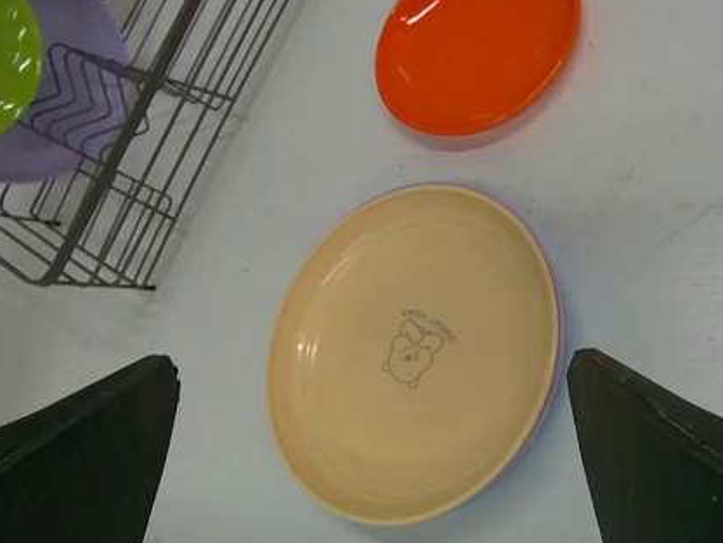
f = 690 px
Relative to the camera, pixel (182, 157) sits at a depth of 61.2 cm.
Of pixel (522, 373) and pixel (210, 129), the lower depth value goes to pixel (522, 373).
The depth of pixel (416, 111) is 47.8 cm.
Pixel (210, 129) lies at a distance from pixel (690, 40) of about 38.7 cm.
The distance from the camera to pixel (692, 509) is 8.5 cm.
